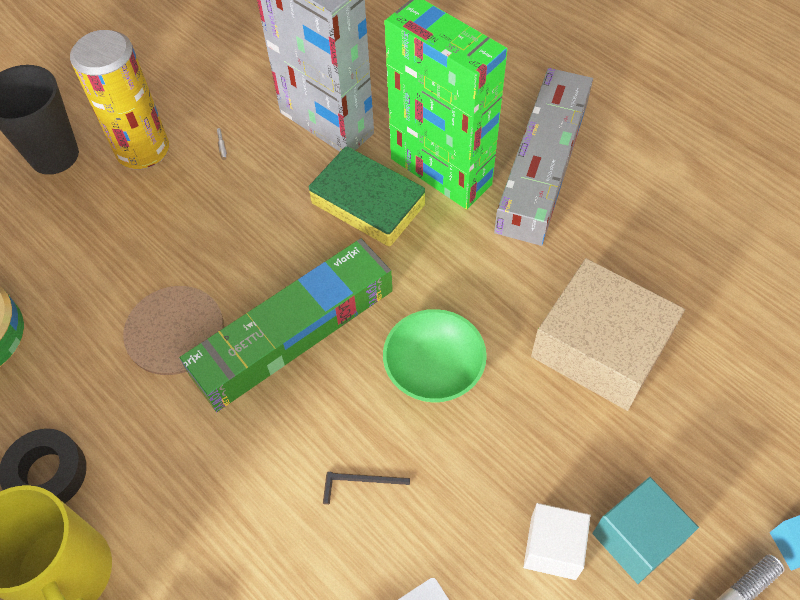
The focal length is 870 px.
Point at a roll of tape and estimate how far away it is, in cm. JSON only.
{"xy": [37, 449], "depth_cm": 68.3}
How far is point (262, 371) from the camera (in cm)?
71.2
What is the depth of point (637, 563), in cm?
61.0
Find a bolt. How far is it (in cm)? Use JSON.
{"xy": [754, 580], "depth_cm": 61.0}
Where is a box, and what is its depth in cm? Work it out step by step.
Pixel: (606, 333)
Opposite edges: (555, 303), (656, 359)
Size in the image = √((656 - 555)² + (359 - 303)²) = 115 px
True size ≈ 9.0 cm
Depth = focal length · true size / size in the image = 870 · 9.0 / 115 = 68.1 cm
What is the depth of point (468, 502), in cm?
66.8
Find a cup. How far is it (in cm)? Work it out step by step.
Pixel: (41, 128)
Opposite edges: (15, 66), (50, 173)
Size in the image = √((50 - 15)² + (173 - 66)²) = 113 px
True size ≈ 10.2 cm
Depth = focal length · true size / size in the image = 870 · 10.2 / 113 = 78.5 cm
